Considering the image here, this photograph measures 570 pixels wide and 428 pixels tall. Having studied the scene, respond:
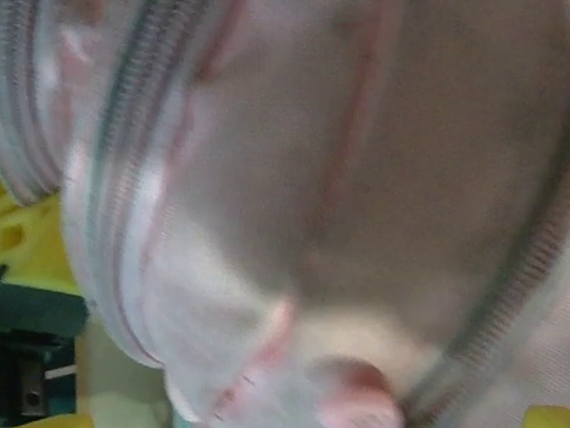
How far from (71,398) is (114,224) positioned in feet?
2.40

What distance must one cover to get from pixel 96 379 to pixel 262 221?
2.484ft

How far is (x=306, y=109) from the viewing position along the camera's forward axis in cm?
10.9

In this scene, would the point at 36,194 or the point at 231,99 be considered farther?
the point at 36,194

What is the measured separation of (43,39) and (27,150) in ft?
0.12

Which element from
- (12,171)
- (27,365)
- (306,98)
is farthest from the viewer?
(27,365)

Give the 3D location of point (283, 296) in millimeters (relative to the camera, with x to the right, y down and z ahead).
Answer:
(0, 17, 116)

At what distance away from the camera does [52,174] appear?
0.565ft

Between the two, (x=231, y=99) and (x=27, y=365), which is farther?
(x=27, y=365)

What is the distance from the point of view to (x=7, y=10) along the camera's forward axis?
0.14m

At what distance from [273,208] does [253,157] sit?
11mm

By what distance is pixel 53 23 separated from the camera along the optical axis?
5.36 inches

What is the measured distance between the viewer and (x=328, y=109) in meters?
0.11

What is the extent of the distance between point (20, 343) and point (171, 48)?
15.9 centimetres

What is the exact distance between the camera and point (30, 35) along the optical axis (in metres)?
0.14

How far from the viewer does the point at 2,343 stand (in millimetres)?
220

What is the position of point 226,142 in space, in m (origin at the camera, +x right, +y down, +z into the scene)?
(-0.012, -0.014, 0.114)

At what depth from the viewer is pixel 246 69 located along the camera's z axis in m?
0.11

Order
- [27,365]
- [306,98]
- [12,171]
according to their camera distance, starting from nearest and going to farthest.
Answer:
1. [306,98]
2. [12,171]
3. [27,365]

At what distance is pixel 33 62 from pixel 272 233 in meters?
0.08

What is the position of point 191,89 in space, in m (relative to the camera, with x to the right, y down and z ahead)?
(-0.019, -0.025, 0.116)

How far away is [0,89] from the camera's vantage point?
14.5cm
